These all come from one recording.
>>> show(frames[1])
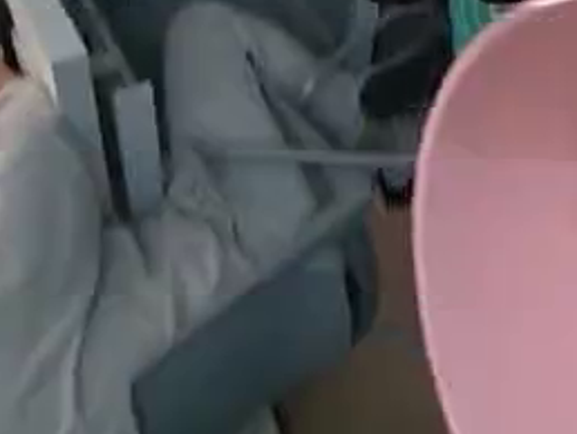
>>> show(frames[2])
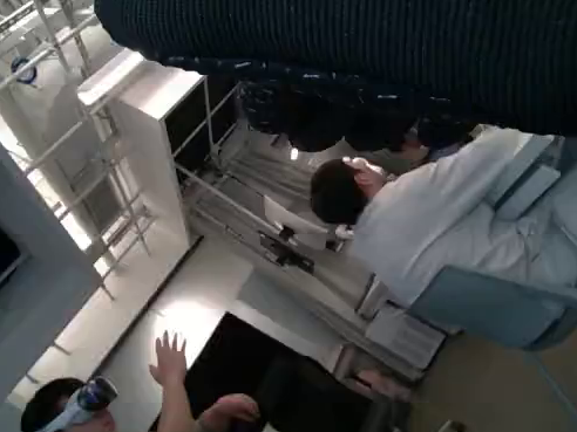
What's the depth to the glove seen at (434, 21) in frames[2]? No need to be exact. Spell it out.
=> six centimetres
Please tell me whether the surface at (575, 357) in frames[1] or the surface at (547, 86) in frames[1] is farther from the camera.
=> the surface at (575, 357) in frames[1]
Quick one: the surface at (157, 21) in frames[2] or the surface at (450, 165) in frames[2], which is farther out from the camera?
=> the surface at (450, 165) in frames[2]
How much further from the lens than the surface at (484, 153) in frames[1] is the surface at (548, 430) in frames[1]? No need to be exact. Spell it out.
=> three centimetres
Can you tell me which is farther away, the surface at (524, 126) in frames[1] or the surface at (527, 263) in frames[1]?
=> the surface at (527, 263) in frames[1]
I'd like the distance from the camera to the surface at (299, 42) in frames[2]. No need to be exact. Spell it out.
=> seven centimetres
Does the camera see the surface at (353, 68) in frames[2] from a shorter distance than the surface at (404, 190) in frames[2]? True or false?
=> true
